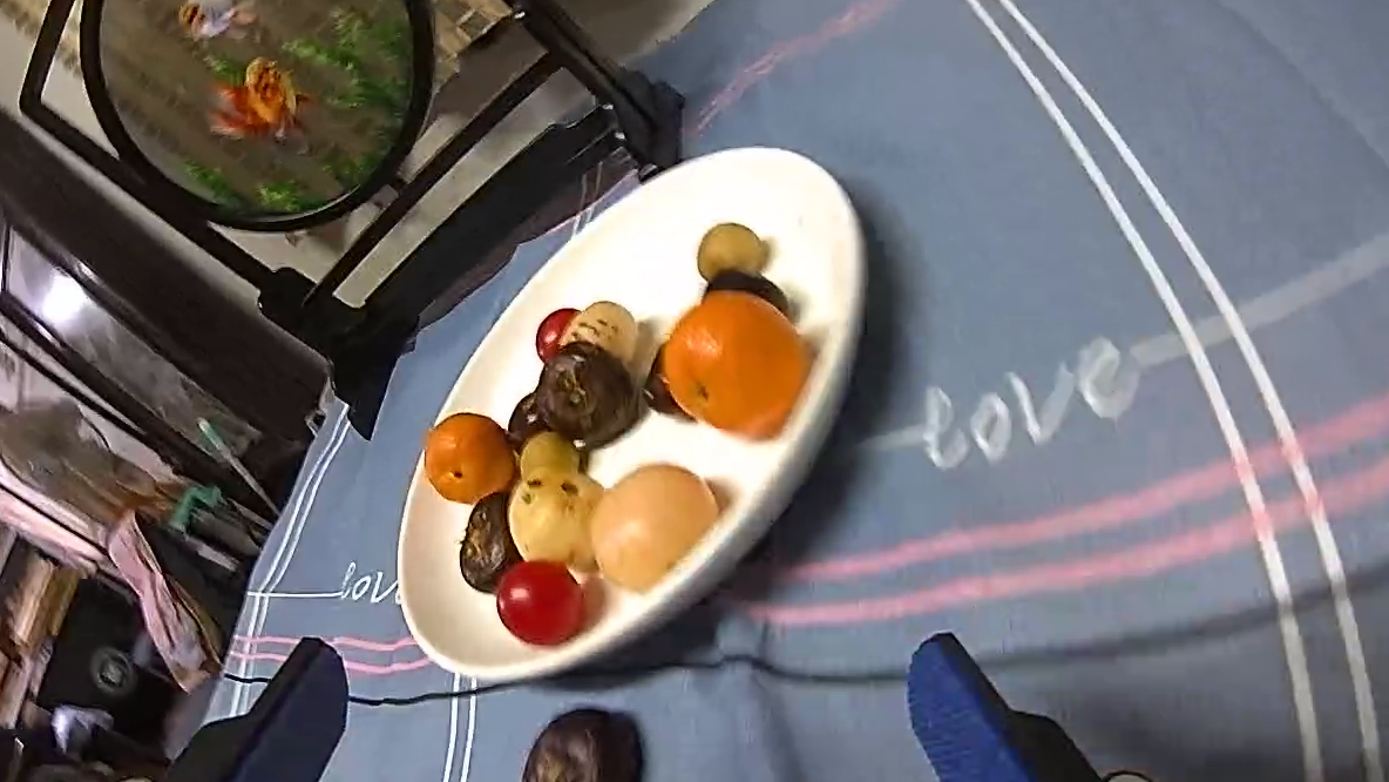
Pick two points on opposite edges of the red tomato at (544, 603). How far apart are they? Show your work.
True size ≈ 3.1 cm
Edges: (496, 603), (585, 603)
Size in the image = 585 - 496 = 89 px
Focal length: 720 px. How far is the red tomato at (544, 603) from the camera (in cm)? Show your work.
Depth = focal length * true size / size in the image = 720 * 3.1 / 89 = 25.1 cm
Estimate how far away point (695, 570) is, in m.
0.193
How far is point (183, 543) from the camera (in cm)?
190.9
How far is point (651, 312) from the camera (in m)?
0.344
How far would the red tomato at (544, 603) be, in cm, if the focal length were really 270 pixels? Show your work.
Depth = focal length * true size / size in the image = 270 * 3.1 / 89 = 9.4 cm
